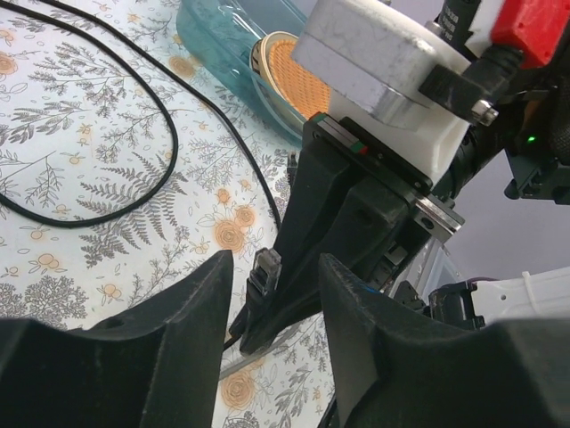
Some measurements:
The distance separating the surface at [394, 400] and the surface at [378, 269] is roughly 0.12m.
Of the surface at [258, 244] and the surface at [394, 400], the one with the larger depth is the surface at [258, 244].
The surface at [258, 244] lies at a distance from the surface at [195, 203] of about 0.10m.
The image puts the surface at [195, 203] at a depth of 0.42m.
Measured from the camera, the surface at [35, 173] is 0.33m away.
The distance from the camera to the surface at [117, 185] is 0.37m.
From where the picture was taken, the surface at [111, 230] is about 0.35m away.
The surface at [378, 269] appears at a camera distance of 0.18m.
